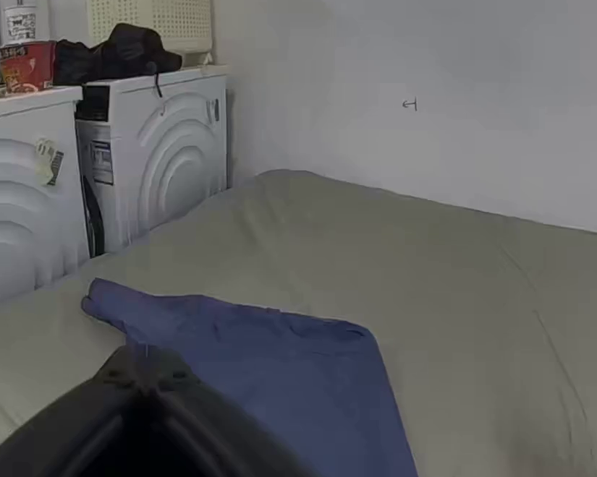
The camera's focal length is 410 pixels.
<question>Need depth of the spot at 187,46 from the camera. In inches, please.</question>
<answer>45.2 inches</answer>
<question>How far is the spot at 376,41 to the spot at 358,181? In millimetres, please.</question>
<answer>454 millimetres</answer>
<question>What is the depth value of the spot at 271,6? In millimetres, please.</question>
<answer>1244 millimetres</answer>
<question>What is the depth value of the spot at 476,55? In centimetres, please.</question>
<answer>110.1 centimetres</answer>
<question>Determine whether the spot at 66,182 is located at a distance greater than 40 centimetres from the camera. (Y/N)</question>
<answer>Y</answer>
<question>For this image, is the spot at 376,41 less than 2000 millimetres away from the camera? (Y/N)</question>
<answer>Y</answer>
